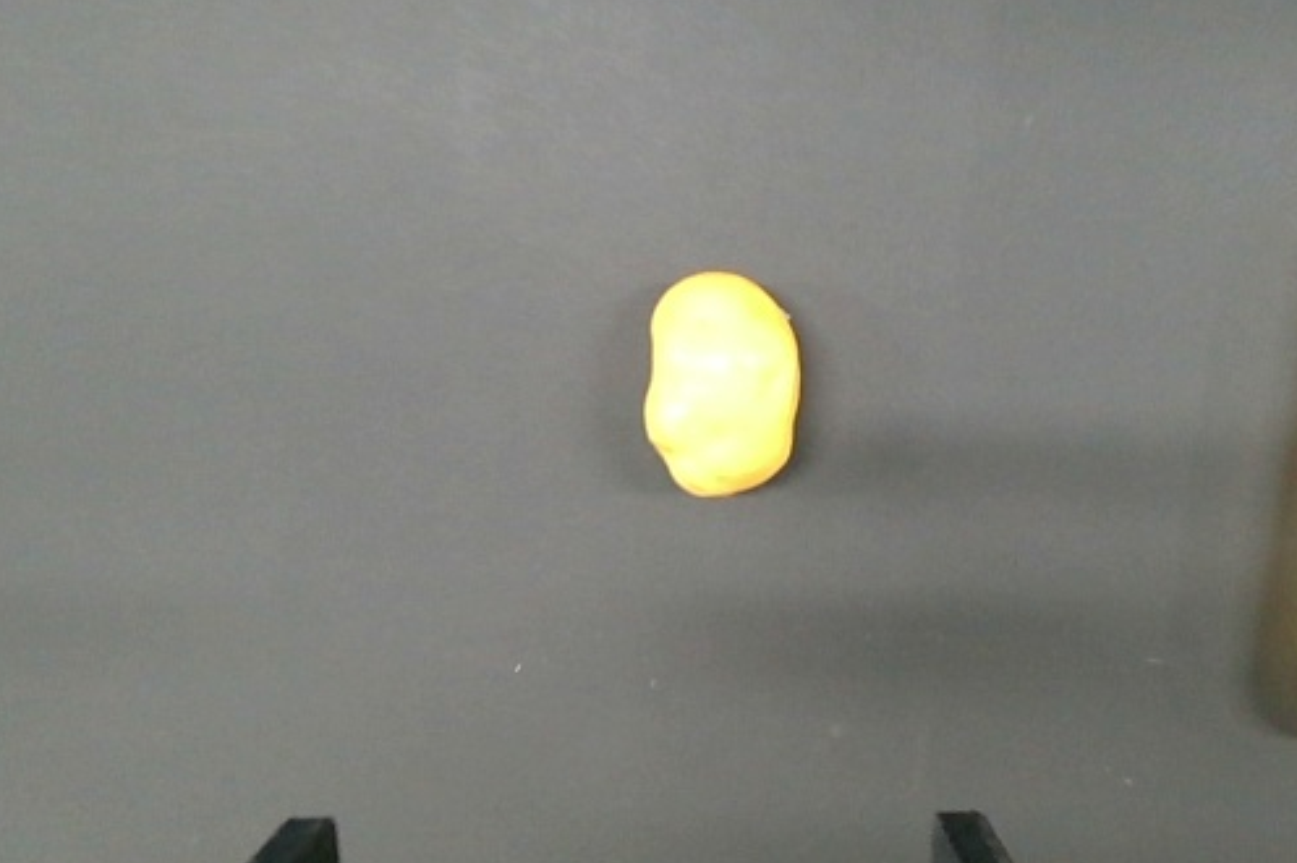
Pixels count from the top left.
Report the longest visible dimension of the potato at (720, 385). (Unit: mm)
93 mm
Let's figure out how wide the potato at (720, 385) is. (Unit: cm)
6.3 cm
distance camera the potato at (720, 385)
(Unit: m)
0.414 m
